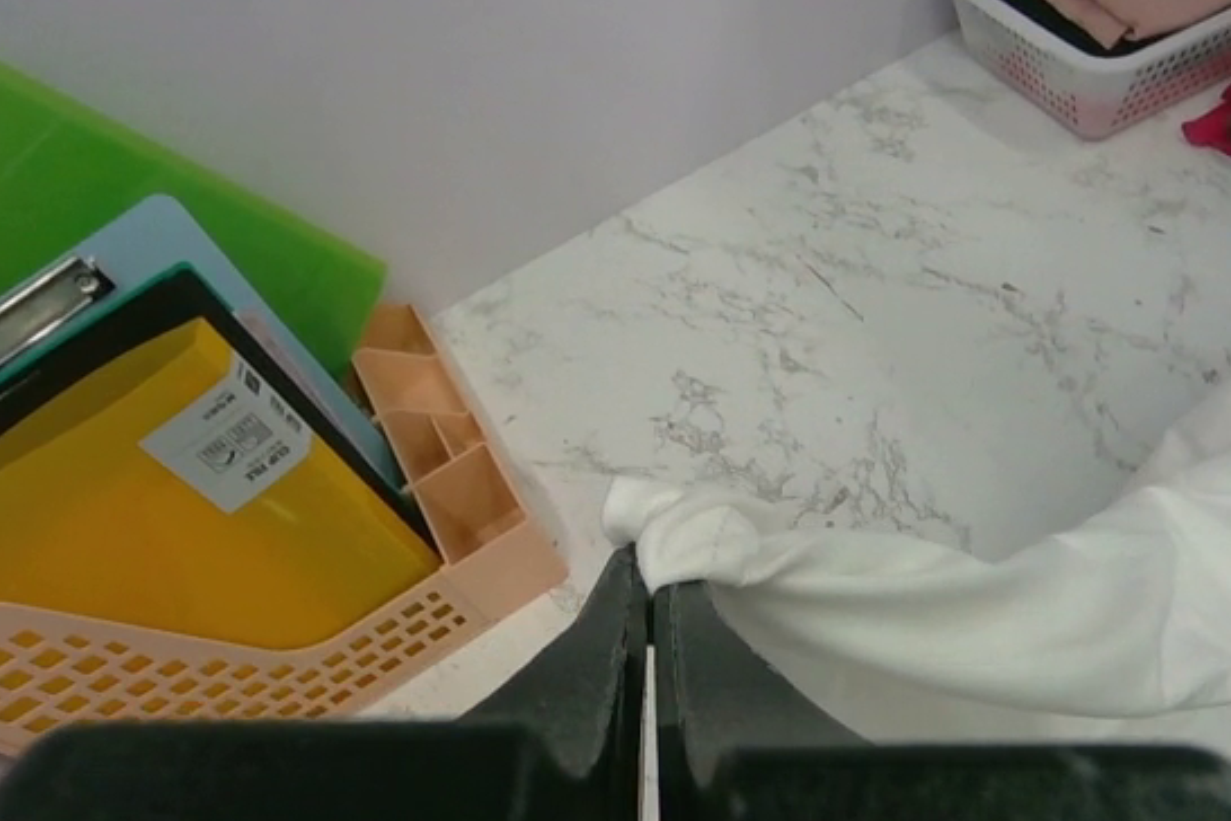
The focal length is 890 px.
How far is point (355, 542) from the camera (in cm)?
54.1
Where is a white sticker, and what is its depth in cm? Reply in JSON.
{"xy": [235, 438], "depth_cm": 44.8}
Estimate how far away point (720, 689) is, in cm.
8.4
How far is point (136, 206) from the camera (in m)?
0.530
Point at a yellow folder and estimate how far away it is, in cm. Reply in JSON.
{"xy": [165, 495], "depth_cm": 44.5}
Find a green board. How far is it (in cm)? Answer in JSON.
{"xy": [30, 168], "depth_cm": 53.0}
